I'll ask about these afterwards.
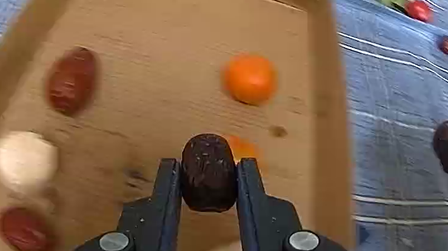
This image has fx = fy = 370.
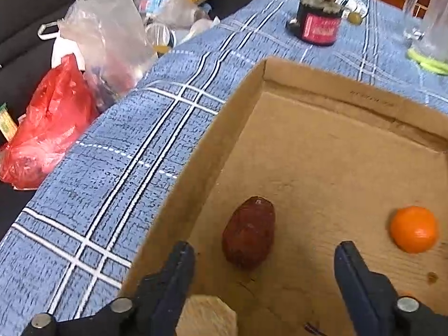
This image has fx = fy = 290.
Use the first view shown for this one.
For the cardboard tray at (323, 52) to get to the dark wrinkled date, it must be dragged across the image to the left.
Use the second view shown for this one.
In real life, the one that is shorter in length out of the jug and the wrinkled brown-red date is the wrinkled brown-red date.
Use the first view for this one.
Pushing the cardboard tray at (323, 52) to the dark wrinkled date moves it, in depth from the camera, closer
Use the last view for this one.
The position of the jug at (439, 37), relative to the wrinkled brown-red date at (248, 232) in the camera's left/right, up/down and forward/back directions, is 266 millimetres right, 230 millimetres up and 187 millimetres forward.
